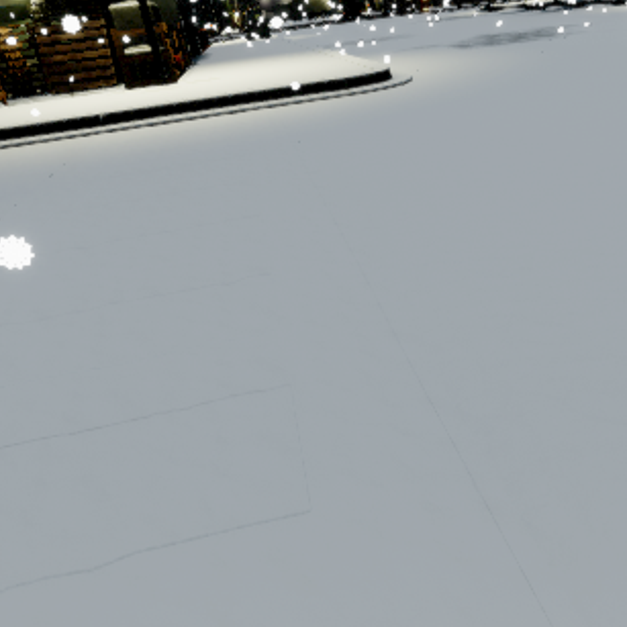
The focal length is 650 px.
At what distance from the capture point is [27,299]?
4.40 meters

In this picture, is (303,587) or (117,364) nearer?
(303,587)

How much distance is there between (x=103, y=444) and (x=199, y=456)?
1.47 feet

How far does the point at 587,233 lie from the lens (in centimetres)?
380

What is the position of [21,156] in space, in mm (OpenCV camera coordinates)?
(-4232, -2297, 10677)

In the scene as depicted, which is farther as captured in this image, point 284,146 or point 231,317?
point 284,146

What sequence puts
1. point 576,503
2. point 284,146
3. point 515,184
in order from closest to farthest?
point 576,503 < point 515,184 < point 284,146

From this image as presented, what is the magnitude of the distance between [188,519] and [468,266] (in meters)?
2.20

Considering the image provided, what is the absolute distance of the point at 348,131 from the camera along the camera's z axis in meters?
8.47

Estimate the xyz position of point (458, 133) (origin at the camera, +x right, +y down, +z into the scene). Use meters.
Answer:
(1.65, -1.99, 7.26)

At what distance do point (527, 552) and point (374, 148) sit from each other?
19.9 ft

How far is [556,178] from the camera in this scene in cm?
498

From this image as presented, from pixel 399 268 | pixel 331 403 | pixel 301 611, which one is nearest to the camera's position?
pixel 301 611

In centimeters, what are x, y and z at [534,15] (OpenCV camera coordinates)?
(1105, -1469, 3207)

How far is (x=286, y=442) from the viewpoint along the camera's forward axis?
94.0 inches

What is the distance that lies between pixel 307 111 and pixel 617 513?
9.89 m

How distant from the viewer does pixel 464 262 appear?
3.71 metres

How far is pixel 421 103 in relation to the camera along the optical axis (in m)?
9.85

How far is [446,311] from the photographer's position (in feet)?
10.4

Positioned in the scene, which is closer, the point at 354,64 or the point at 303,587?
the point at 303,587

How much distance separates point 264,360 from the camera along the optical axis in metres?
3.03

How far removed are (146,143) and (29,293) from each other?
5975 millimetres

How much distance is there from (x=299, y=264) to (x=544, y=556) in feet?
8.97
